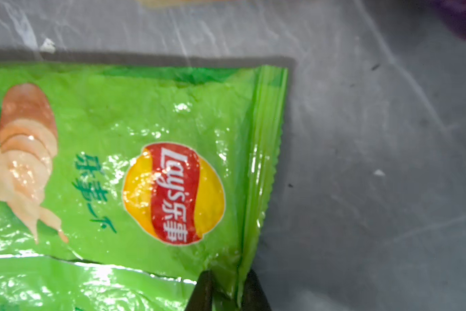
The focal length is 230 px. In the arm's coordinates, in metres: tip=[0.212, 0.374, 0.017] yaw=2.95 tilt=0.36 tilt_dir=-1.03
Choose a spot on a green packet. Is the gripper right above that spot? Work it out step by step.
Green packet: pixel (134, 157)
Going straight down, the gripper lands at: (224, 282)
Error right in the image ≈ -0.032 m
Error up in the image ≈ 0.050 m
Image right, in the arm's axes = (cos(yaw), sin(yaw)) = (cos(2.95), sin(2.95)) = (-0.982, 0.190)
Image up, in the arm's axes = (-sin(yaw), cos(yaw)) = (-0.190, -0.982)
Move = error right × image right + error up × image up = -0.032 × (-0.982, 0.190) + 0.050 × (-0.190, -0.982) = (0.022, -0.055) m
New position = tip + move = (0.212, 0.374) + (0.022, -0.055) = (0.234, 0.319) m
Length of the move = √(0.022² + (-0.055)²) = 0.059 m
Lined up (within 0.02 m)? 0.059 ≥ 0.02, so no
